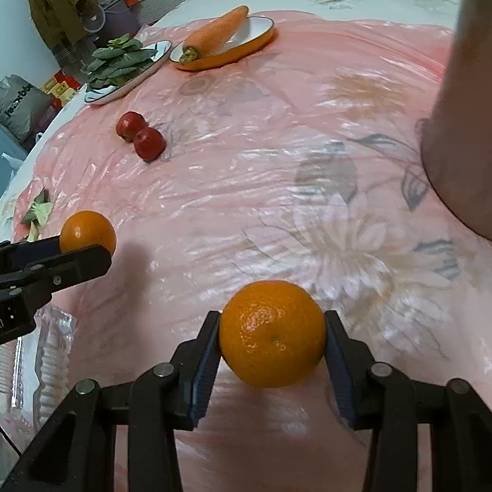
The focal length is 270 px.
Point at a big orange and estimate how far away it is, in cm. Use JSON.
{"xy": [273, 334], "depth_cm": 9.4}
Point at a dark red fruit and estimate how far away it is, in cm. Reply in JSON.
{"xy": [149, 143], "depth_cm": 23.9}
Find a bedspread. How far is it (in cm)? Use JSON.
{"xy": [293, 173], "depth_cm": 19.6}
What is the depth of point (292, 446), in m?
0.115
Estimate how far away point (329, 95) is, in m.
0.229
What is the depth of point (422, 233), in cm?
16.1
